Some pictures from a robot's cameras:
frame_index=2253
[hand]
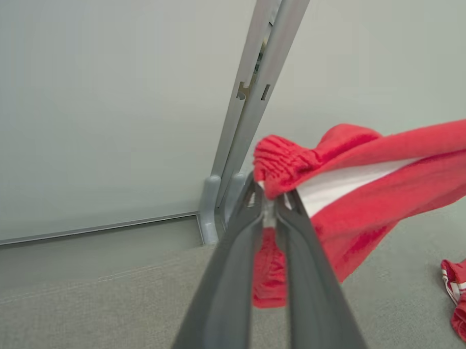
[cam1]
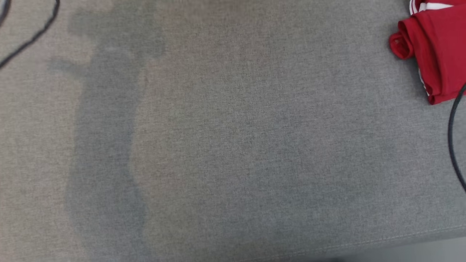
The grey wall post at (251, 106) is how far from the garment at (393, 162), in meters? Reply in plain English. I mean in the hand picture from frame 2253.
About 0.397 metres.
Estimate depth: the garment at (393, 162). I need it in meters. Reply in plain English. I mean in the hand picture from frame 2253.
0.112 metres.
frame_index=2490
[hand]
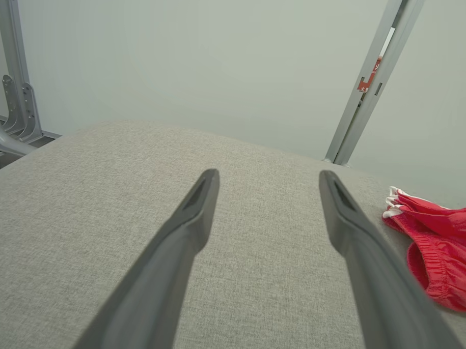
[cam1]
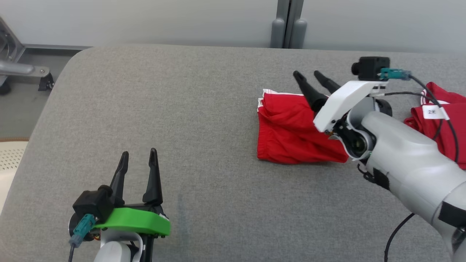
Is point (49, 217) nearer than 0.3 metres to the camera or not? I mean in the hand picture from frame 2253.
no
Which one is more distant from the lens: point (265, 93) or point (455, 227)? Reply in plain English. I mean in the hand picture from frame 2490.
That would be point (265, 93).
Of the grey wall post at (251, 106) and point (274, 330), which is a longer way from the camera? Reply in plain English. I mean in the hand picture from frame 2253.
The farther one is the grey wall post at (251, 106).
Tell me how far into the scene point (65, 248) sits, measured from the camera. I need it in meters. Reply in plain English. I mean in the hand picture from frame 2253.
Close to 0.576 metres.
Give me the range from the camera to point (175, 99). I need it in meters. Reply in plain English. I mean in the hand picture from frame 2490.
Looks like 0.776 metres.
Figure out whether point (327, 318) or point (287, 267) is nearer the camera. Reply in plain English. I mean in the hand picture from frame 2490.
Looks like point (327, 318).
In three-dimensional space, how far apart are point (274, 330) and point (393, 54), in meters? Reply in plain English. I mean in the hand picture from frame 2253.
Just about 0.528 metres.
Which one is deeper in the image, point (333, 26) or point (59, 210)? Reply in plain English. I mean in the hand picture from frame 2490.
Point (333, 26), I'd say.
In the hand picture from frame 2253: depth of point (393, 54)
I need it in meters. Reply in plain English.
I'd say 0.448 metres.
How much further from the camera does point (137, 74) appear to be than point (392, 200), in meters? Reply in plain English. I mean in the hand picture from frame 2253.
Depth difference is 0.263 metres.
